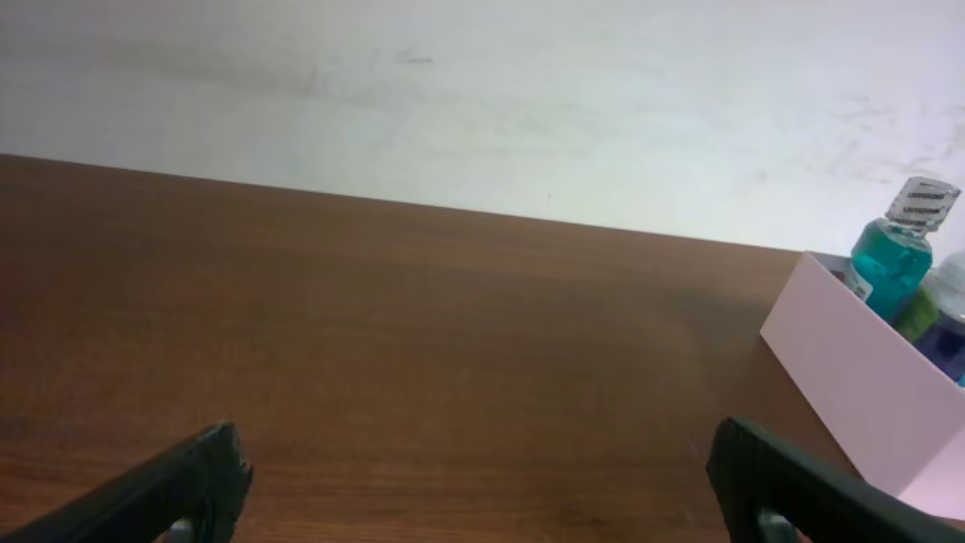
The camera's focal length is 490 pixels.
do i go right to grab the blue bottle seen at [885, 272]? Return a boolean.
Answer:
true
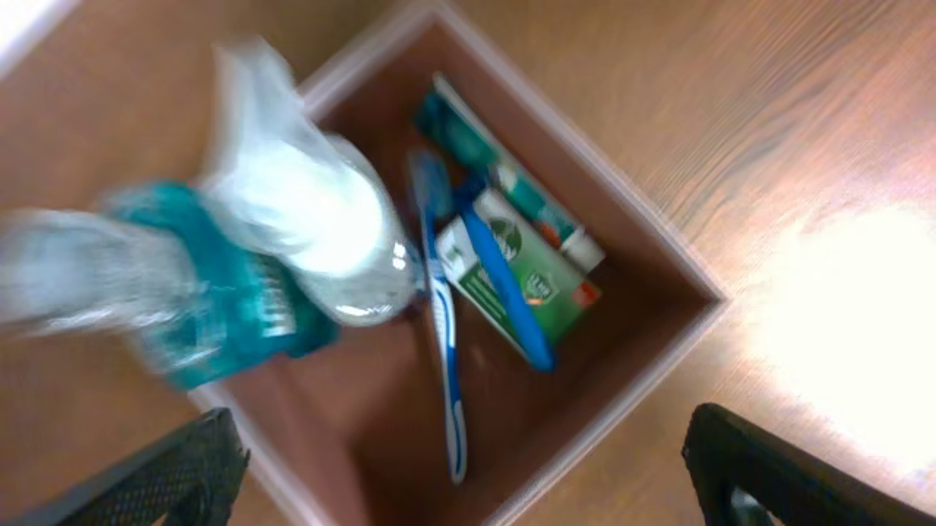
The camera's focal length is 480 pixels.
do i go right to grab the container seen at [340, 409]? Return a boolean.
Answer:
false
